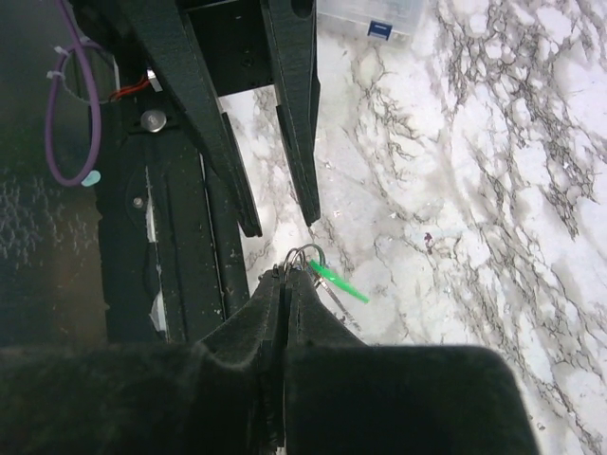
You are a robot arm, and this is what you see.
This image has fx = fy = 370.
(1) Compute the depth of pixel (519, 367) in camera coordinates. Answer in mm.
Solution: 31
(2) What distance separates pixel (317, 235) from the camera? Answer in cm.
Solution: 42.1
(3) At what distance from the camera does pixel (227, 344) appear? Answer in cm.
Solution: 7.6
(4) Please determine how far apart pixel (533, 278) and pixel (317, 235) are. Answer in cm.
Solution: 24.8
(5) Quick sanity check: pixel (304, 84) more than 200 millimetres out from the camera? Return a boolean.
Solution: False
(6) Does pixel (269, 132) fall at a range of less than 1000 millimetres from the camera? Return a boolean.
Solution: True
